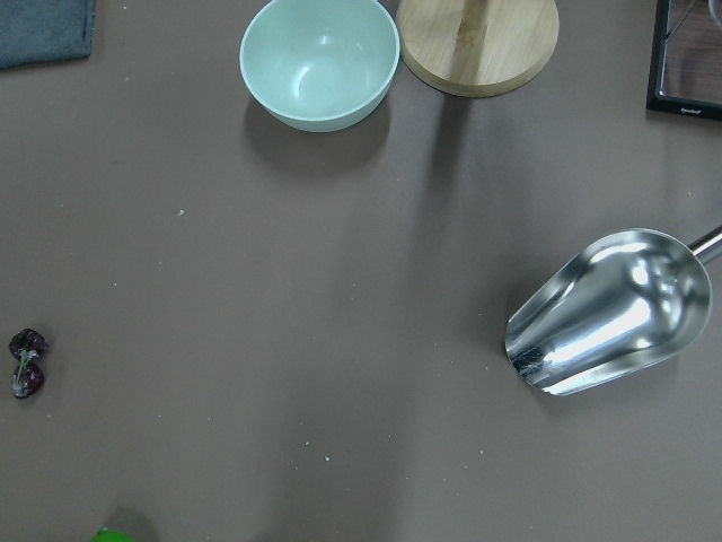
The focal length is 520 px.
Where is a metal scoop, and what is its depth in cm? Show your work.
Pixel: (630, 299)
Endpoints: (596, 241), (643, 367)
Size in pixels = sqrt((643 - 596)^2 + (367 - 241)^2) = 134 px
True size: about 9.8 cm
Depth = focal length * true size / size in pixels = 520 * 9.8 / 134 = 38.0 cm
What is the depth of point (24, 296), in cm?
46.0
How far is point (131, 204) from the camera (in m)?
0.475
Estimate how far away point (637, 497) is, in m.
0.380
